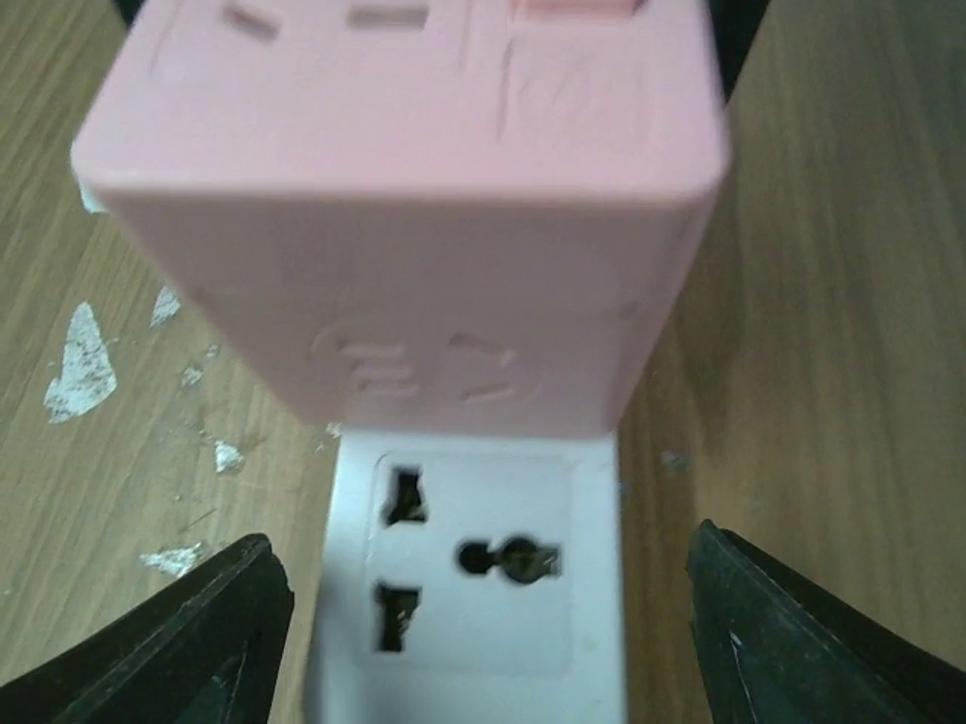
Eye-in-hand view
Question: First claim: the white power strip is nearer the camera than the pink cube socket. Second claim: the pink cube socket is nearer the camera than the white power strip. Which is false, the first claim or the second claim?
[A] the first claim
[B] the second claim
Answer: A

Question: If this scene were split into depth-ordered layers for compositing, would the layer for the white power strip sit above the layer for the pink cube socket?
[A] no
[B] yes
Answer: A

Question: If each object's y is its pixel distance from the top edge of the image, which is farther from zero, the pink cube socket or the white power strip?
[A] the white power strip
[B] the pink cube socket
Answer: A

